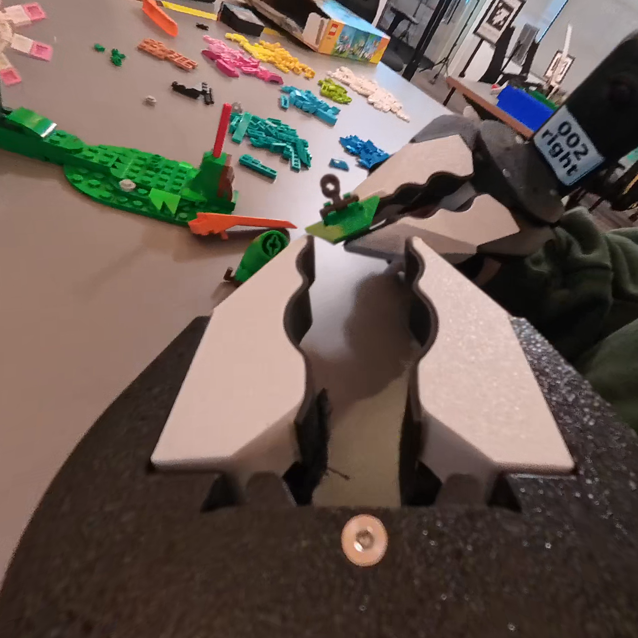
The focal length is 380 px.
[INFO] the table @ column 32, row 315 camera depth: 16.8 cm.
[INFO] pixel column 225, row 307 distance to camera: 10.0 cm.
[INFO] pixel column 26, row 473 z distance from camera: 13.7 cm.
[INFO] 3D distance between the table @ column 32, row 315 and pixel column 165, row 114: 21.8 cm.
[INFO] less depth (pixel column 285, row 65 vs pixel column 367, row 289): Pixel column 367, row 289.
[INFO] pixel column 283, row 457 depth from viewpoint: 7.5 cm.
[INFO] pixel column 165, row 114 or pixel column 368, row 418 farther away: Pixel column 165, row 114.
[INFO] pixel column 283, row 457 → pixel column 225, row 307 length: 4.2 cm.
